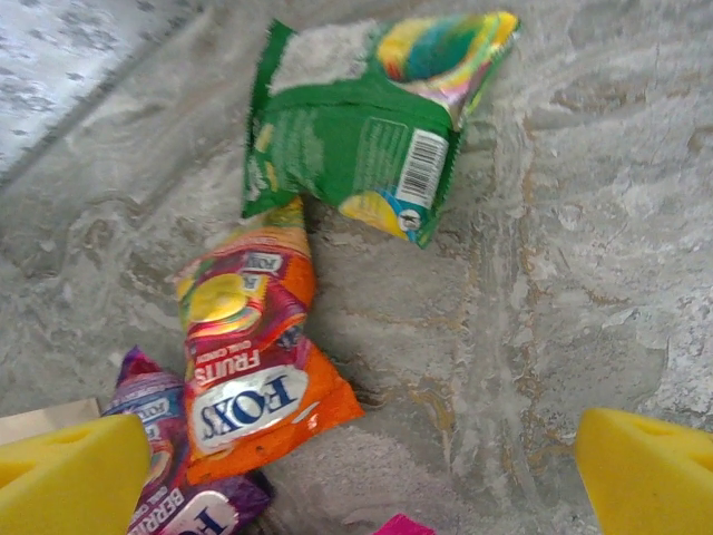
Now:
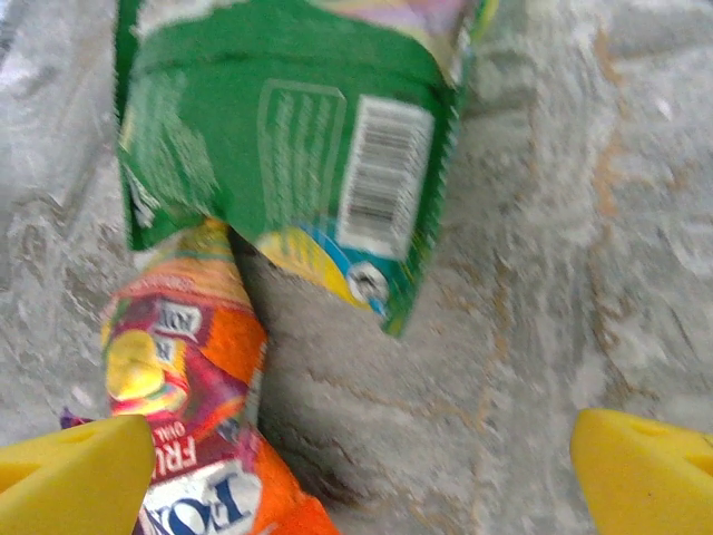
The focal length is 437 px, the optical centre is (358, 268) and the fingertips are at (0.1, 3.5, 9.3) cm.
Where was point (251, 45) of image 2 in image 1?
[360, 99]
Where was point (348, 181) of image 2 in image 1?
[405, 166]
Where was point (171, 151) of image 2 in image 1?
[300, 148]
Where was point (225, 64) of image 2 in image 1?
[343, 106]
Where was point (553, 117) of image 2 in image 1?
[504, 154]
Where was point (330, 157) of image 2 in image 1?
[398, 154]
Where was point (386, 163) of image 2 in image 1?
[424, 160]
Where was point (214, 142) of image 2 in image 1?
[331, 144]
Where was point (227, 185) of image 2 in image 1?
[329, 170]
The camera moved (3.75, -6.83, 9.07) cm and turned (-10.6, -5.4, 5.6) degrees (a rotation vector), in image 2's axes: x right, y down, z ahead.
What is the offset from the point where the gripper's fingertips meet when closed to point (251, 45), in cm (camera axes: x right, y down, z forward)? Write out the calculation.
In image 1: (360, 99)
Lens distortion: small
Without the rotation = (360, 99) rotated by (10.6, 5.4, -5.6) degrees = (381, -4)
Shift in x = 381 - 251 = 130 px
Pixels from centre = 381 - 358 = 23 px
Depth = (focal length * move right - pixels from centre * move ahead) / shift = (437 * 3.75 - 23 * 9.07) / 130 = (1638.75 - 208.61) / 130 = 1430.14 / 130 = 11.0 cm
Right of the camera = (x - centre x) * depth / focal length = (251 - 358) * 11.0 / 437 = -2.7 cm
Down from the camera = (y - centre y) * depth / focal length = (45 - 268) * 11.0 / 437 = -5.6 cm
Offset = (right, down, depth) - fingertips = (-2.7, -5.6, 11.0) - (0.1, 3.5, 9.3) = (-2.8, -9.1, 1.7) cm
Is that point where the fingertips would close? no
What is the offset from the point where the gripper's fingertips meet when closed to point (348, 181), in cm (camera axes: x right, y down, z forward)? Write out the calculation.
In image 1: (405, 166)
Lens distortion: small
Without the rotation = (405, 166) rotated by (10.6, 5.4, -5.6) degrees = (437, 67)
Shift in y = 67 - 181 = -114 px
Pixels from centre = 67 - 268 = -201 px
Depth = (focal length * move down - pixels from centre * move ahead) / shift = (437 * (-6.83) - (-201) * 9.07) / (-114) = (-2984.71 - (-1823.07)) / (-114) = -1161.64 / (-114) = 10.2 cm
Right of the camera = (x - centre x) * depth / focal length = (348 - 358) * 10.2 / 437 = -0.2 cm
Down from the camera = (y - centre y) * depth / focal length = (181 - 268) * 10.2 / 437 = -2.0 cm
Offset = (right, down, depth) - fingertips = (-0.2, -2.0, 10.2) - (0.1, 3.5, 9.3) = (-0.3, -5.5, 0.9) cm
Is that point where the fingertips would close? no
